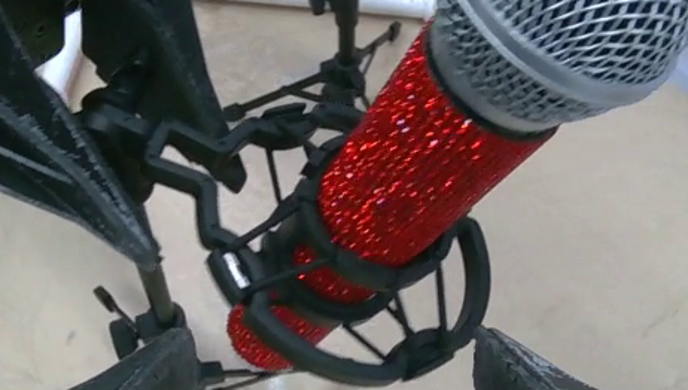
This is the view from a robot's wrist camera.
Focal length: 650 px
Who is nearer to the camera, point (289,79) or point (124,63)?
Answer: point (124,63)
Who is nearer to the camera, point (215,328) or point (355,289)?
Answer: point (355,289)
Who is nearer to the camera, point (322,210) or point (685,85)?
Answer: point (322,210)
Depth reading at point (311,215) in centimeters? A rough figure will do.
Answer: 19
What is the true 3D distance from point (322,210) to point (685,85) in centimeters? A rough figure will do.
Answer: 55
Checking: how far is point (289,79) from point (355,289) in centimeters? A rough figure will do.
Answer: 45
